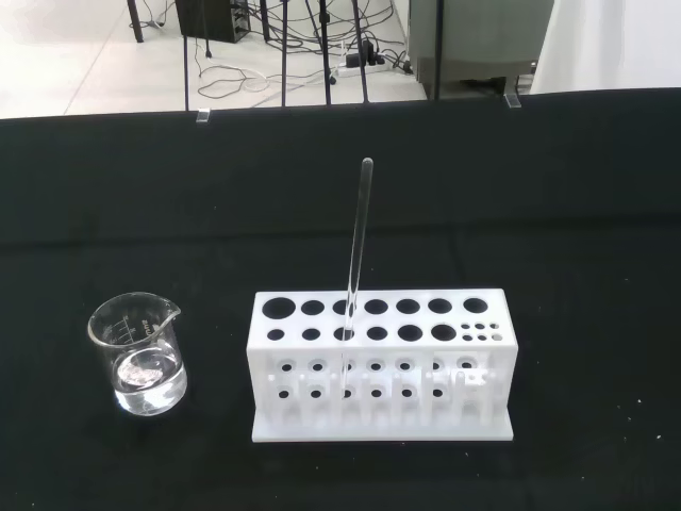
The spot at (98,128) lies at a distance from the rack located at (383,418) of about 69.7 centimetres.
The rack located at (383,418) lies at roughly 58.7 centimetres from the camera.
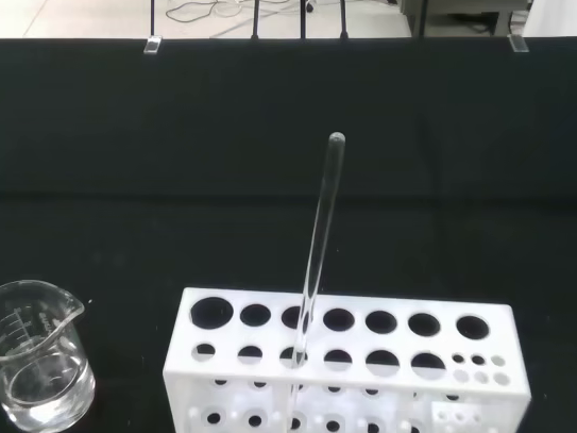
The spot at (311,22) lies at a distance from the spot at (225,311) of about 227.2 centimetres.
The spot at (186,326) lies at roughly 43.6 centimetres from the camera.
